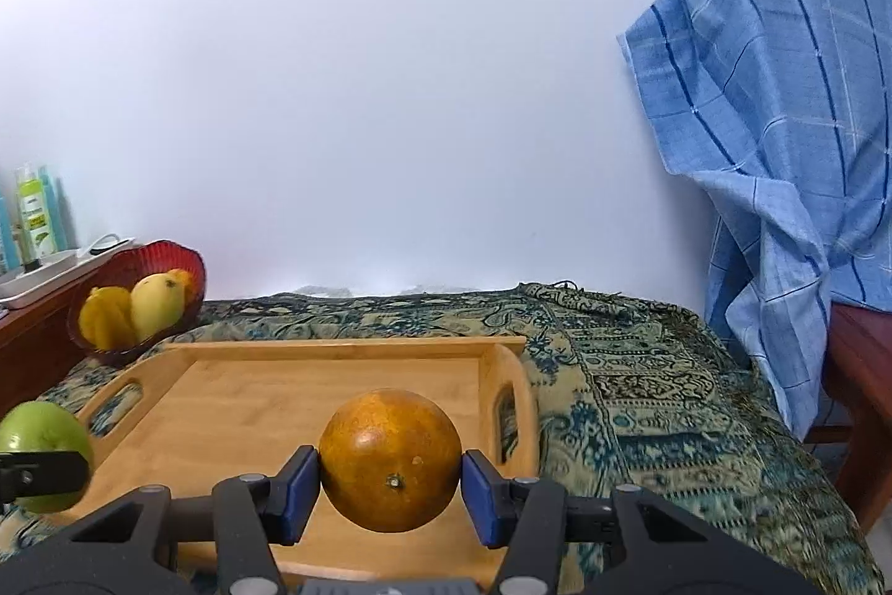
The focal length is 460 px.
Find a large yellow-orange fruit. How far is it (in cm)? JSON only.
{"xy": [390, 449], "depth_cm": 12.9}
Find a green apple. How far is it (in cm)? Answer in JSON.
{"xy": [36, 424], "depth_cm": 16.9}
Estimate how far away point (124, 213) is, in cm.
76.0
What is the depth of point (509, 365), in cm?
35.3
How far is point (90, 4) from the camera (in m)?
0.57
